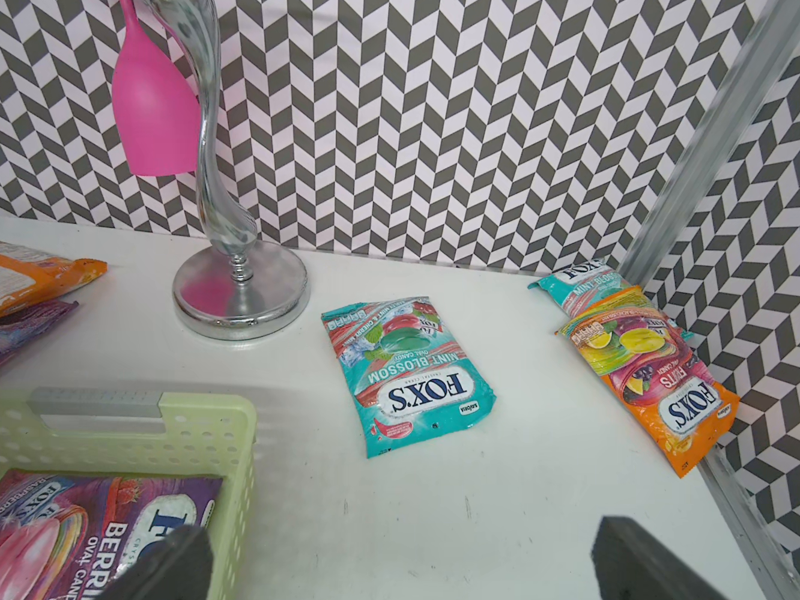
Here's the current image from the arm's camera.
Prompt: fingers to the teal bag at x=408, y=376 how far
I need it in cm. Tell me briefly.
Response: It's 30.8 centimetres.

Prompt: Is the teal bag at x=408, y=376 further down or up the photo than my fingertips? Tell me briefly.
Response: In the photo, the teal bag at x=408, y=376 appears further up.

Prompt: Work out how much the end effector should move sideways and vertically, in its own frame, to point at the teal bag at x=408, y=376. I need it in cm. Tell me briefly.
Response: Go 3.1 centimetres right and 15.3 centimetres down.

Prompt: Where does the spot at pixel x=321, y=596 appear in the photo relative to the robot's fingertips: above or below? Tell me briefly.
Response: In the photo, the spot at pixel x=321, y=596 is below the robot's fingertips.

